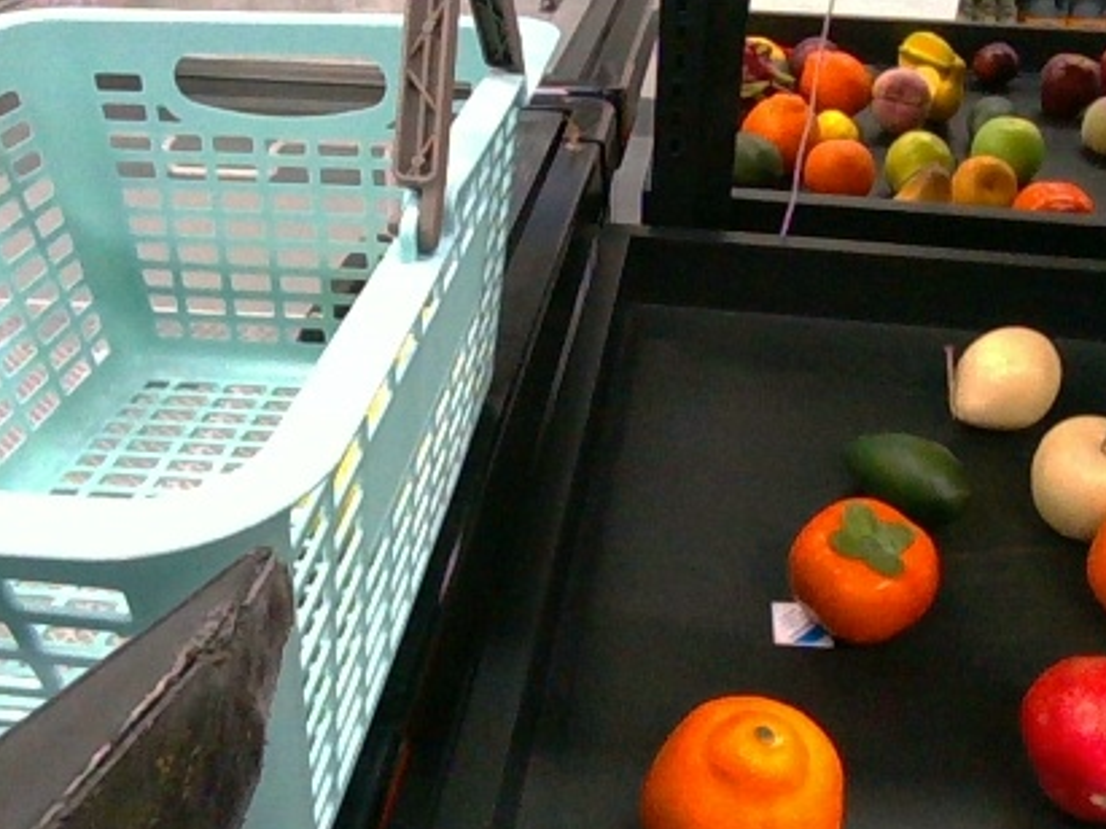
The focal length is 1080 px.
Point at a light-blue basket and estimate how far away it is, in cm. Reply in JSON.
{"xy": [84, 329], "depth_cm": 54.9}
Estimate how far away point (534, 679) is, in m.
0.514
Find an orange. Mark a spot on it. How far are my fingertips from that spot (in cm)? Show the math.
Where the fingertips would meet: at (713, 592), depth ≈ 10.2 cm
Orange: at (744, 803), depth ≈ 45.5 cm
Forward = object depth - fingertip depth = 45.5 - 10.2 = 35.3 cm
Right of the fingertips ≈ 4.4 cm
Down from the fingertips ≈ 16.4 cm
Straight-line distance = sqrt(forward^2 + right^2 + down^2) = sqrt(35.3^2 + 4.4^2 + 16.4^2) = 39.2 cm
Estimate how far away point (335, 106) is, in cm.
53.2
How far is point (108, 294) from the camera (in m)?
0.562
